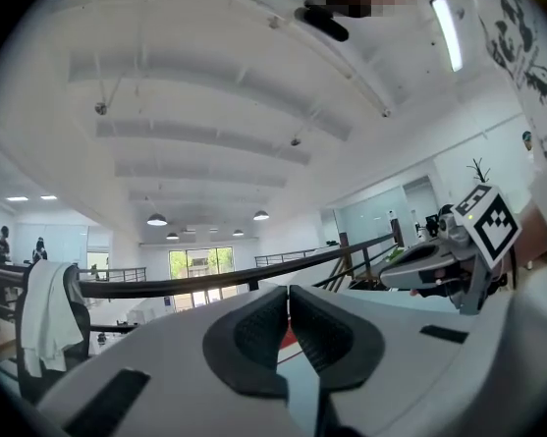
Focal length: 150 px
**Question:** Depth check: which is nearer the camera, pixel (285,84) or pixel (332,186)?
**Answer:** pixel (285,84)

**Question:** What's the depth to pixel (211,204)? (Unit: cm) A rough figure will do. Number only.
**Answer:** 559

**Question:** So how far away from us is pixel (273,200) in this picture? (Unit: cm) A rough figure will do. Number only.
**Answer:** 637

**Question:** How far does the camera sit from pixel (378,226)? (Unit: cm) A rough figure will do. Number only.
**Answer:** 430

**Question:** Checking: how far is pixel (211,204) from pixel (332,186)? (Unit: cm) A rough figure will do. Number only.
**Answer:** 443

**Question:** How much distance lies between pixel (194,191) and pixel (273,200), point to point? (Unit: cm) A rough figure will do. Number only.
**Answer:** 313

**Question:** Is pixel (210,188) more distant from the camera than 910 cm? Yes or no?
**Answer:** no

